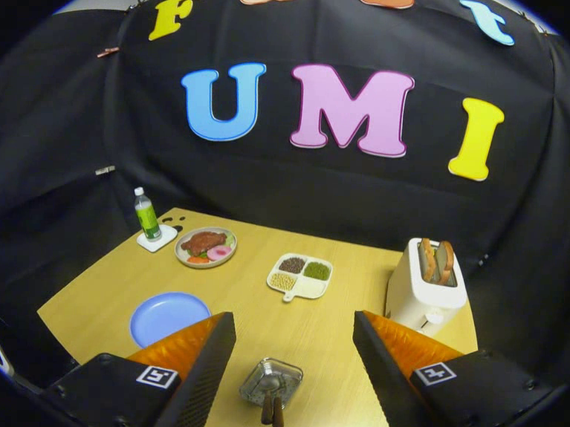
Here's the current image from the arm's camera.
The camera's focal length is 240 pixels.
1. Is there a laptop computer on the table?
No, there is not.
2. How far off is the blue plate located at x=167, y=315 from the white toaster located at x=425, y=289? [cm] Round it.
55 centimeters.
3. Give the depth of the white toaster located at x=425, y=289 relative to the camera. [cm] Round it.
35 centimeters.
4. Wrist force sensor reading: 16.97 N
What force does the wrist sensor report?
The wrist sensor reports a force of 16.97 N.
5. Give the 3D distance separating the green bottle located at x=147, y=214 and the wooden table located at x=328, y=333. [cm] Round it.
69 centimeters.
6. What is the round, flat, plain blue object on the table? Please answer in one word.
Plate
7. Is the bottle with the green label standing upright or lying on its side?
Standing upright.
